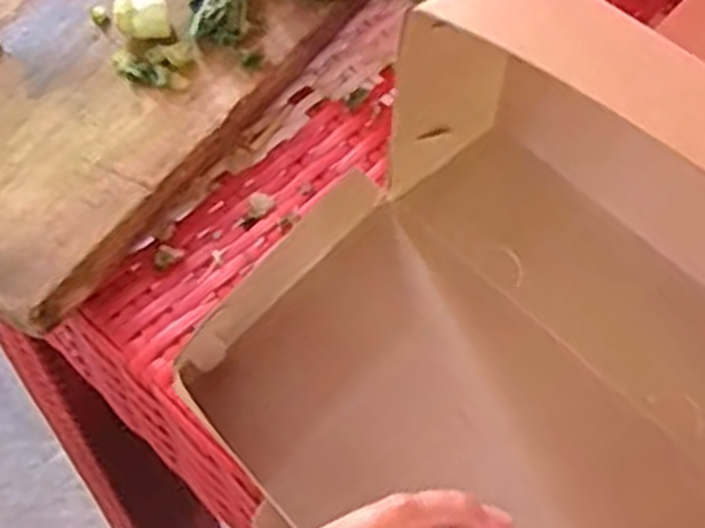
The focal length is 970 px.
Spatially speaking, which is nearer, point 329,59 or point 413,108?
point 413,108

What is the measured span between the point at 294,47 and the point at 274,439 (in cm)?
18.8

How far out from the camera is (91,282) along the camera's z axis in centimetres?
37.9

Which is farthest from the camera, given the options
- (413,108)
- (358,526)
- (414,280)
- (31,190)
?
(31,190)

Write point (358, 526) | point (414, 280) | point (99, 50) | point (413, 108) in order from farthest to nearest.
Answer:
point (99, 50)
point (414, 280)
point (413, 108)
point (358, 526)

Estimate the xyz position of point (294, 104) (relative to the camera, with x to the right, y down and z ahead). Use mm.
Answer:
(-27, -74, 445)

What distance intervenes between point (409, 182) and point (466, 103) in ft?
0.131

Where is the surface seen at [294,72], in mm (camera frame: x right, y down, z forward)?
(-27, -89, 444)

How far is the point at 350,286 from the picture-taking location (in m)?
0.359

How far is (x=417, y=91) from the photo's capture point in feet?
1.026

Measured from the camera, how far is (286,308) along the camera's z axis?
0.361 meters

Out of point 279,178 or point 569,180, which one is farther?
point 279,178

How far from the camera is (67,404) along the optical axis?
63.7 centimetres

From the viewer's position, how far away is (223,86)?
1.394 ft

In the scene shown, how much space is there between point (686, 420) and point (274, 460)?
0.139 meters

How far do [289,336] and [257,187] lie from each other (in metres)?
0.086

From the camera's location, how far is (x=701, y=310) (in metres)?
0.344

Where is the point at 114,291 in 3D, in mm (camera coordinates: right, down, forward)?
(-95, 10, 386)

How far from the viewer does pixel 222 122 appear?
41.5cm

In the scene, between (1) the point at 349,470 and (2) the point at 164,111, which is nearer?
(1) the point at 349,470

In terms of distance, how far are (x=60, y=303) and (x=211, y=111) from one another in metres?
0.106

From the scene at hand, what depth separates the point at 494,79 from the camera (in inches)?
13.46

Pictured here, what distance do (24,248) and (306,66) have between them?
0.154m
